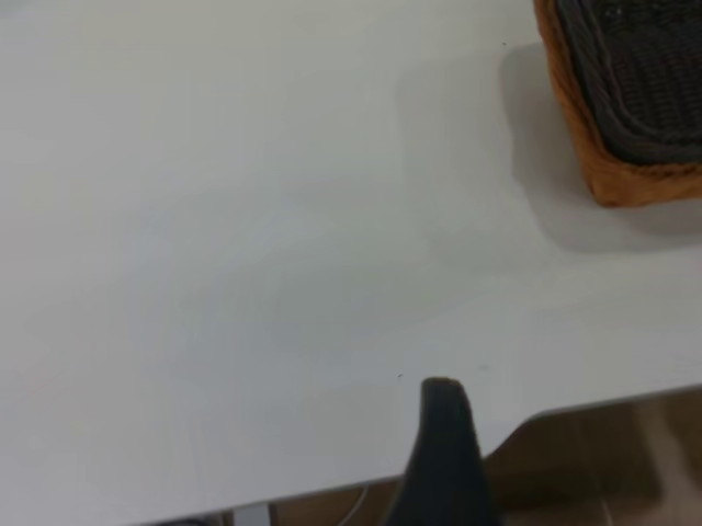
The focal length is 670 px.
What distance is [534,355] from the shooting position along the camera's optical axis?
48.0 cm

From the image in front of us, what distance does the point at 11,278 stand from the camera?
0.515 meters

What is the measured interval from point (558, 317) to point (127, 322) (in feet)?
1.037

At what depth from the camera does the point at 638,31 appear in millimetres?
545

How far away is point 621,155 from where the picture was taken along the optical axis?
1.440 feet

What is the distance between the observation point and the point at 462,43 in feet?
1.961

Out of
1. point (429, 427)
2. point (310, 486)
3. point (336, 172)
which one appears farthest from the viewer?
point (336, 172)

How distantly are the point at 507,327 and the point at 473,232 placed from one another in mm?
80

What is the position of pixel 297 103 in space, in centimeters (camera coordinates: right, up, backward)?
(-5.2, 14.4, -57.5)

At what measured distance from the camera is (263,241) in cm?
52.3

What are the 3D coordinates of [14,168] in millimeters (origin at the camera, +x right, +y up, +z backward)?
(-281, 84, -555)

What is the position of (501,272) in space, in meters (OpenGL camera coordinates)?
(0.108, -0.001, -0.506)

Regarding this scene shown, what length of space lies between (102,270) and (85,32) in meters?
0.241

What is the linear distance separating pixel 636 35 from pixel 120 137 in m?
0.429

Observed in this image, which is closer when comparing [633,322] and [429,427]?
[429,427]

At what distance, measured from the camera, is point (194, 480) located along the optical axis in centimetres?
45.2

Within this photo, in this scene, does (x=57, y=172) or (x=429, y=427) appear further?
(x=57, y=172)

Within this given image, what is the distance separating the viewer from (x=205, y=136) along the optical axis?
56.4cm

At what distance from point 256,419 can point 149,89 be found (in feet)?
1.004

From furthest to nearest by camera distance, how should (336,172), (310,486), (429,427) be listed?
(336,172) → (310,486) → (429,427)

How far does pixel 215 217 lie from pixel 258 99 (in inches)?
4.64

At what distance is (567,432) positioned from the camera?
1233mm
